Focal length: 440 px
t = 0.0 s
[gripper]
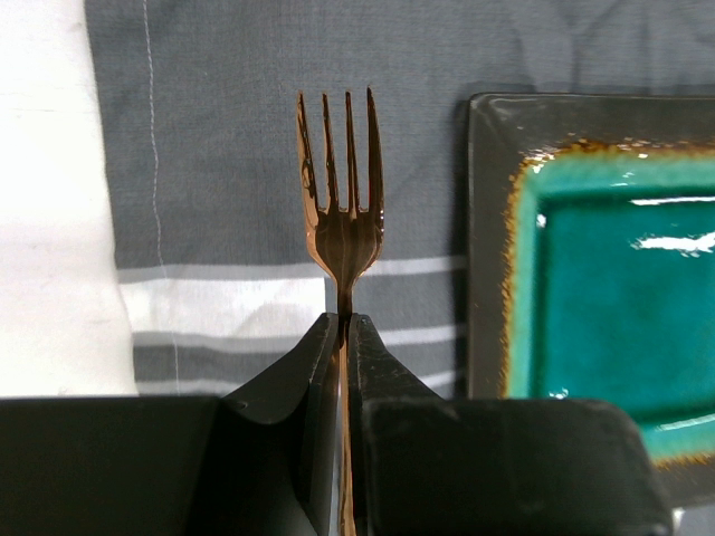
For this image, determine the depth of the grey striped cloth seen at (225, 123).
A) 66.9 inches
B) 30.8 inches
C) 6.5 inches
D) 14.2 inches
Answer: C
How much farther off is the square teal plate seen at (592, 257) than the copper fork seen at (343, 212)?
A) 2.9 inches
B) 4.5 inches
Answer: A
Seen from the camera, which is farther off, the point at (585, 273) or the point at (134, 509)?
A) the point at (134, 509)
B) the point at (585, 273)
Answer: B
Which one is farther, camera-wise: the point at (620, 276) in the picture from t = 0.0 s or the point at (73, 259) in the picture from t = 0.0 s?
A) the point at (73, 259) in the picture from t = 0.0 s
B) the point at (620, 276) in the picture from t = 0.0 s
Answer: B
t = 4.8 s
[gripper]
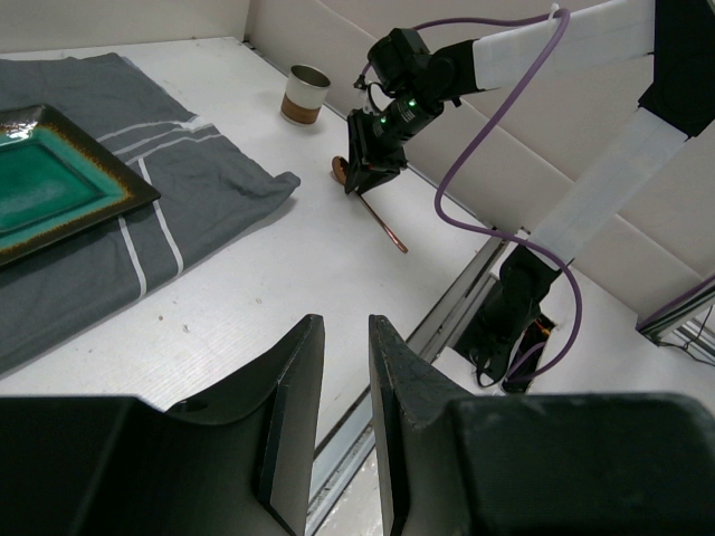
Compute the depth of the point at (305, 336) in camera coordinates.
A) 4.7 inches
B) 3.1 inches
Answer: A
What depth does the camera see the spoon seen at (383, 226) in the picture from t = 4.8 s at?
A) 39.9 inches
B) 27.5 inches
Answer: B
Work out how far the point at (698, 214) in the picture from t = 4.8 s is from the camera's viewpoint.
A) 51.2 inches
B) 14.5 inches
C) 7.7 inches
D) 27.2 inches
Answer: D
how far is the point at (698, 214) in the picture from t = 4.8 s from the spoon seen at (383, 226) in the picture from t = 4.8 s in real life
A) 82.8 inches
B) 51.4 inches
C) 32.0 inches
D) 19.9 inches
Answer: D
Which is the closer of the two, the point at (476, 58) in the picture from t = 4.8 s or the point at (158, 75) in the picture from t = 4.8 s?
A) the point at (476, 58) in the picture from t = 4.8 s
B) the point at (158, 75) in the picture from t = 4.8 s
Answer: A
